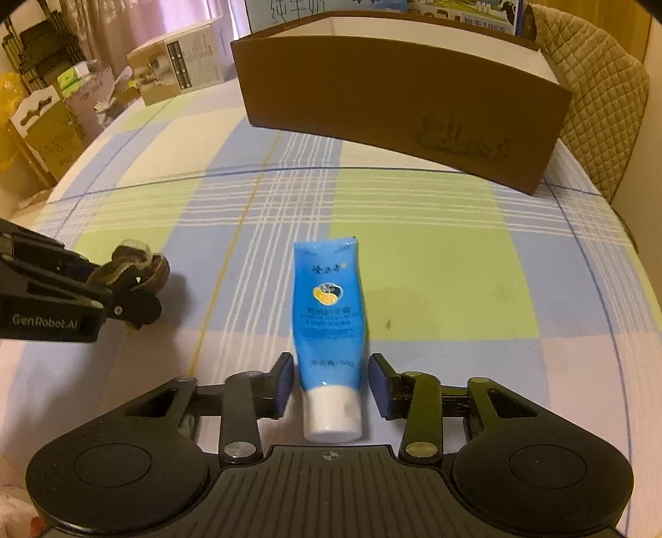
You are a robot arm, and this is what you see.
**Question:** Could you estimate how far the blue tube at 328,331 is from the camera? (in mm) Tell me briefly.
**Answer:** Depth: 150 mm.

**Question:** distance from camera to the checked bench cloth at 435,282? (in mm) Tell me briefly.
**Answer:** Approximately 203 mm.

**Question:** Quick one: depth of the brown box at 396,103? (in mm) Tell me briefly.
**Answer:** Depth: 247 mm.

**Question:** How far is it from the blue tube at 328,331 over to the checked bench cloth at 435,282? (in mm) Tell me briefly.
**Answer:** Just about 93 mm.

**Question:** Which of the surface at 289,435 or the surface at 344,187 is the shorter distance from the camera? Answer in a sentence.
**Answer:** The nearer one is the surface at 289,435.

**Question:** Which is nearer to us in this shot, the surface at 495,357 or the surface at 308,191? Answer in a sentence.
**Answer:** The closer one is the surface at 495,357.

